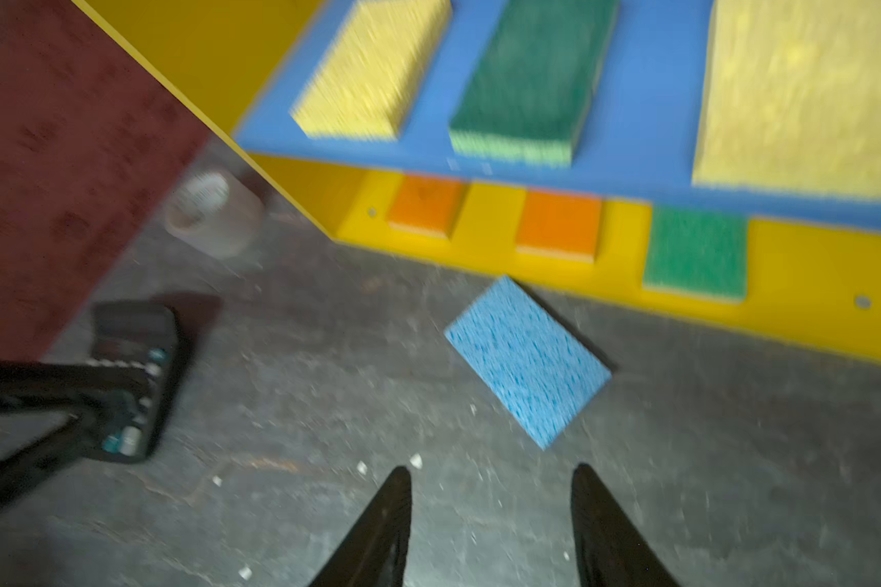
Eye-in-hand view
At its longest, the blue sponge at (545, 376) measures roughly 12.1 cm.
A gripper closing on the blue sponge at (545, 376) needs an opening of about 7.5 cm.
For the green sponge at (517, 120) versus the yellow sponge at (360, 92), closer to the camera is the green sponge.
